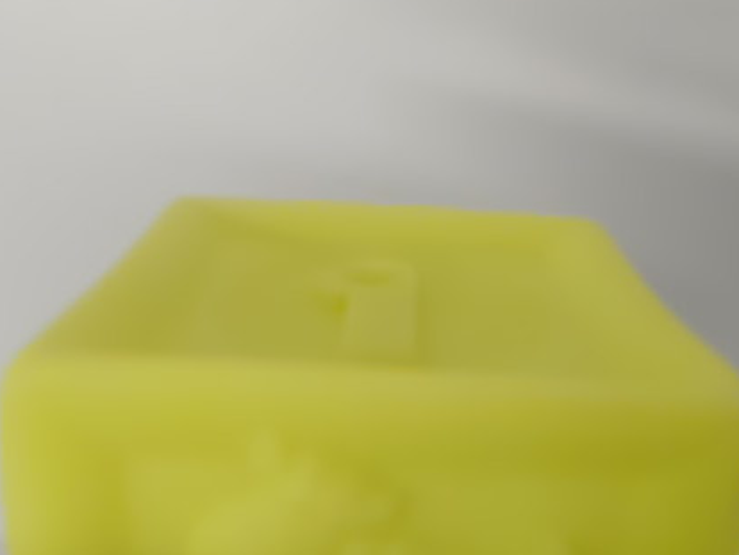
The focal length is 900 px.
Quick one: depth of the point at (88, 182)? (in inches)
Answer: 10.5 in
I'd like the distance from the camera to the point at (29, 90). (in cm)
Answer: 26.0 cm
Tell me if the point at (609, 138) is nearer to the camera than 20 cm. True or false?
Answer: false
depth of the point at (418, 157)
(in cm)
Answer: 26.4 cm
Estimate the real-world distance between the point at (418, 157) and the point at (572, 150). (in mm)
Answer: 45 mm
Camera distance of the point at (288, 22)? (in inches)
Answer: 9.9 in
